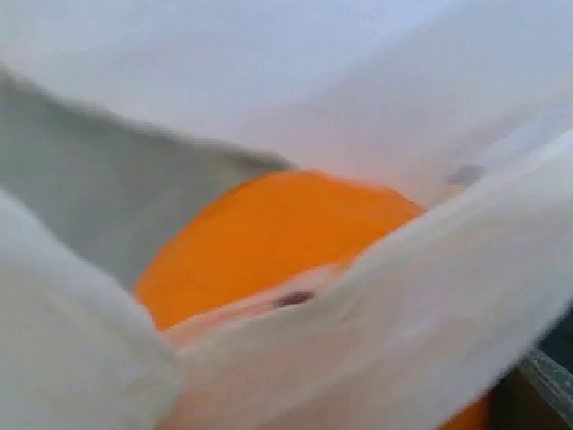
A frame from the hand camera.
> Compute the depth difference, pixel (x=363, y=89) minus pixel (x=439, y=394). Roughly is fine.
175 mm.
> distance pixel (x=363, y=89) and pixel (x=264, y=57)
Roughly is fine.
42 mm.
> How far from the camera would you say pixel (x=264, y=57) is? Roughly is fine.
276 mm.
> What's the distance to pixel (x=288, y=150) from the camera position? Roughly is fine.
273 mm.
> distance from camera to pixel (x=562, y=48)? Roughly is fine.
296 mm.
